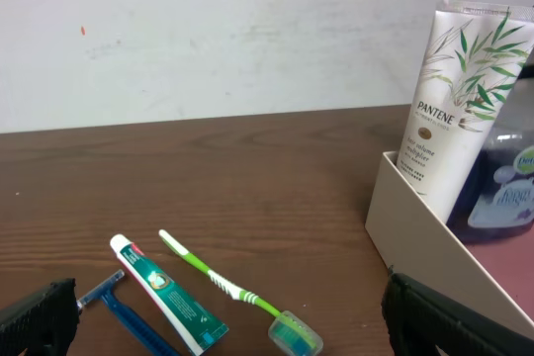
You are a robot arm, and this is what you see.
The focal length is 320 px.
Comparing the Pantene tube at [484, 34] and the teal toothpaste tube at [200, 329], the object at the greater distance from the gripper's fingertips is the Pantene tube.
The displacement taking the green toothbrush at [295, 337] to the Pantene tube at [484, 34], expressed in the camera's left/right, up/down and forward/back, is 4 inches to the right, 8 inches up and 2 inches back.
